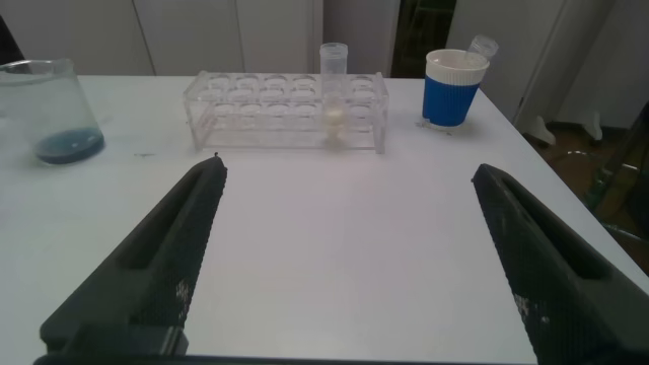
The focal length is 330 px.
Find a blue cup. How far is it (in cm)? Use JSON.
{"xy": [456, 70], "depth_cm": 39.5}
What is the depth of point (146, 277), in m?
0.073
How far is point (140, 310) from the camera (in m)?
0.068
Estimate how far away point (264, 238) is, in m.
0.305
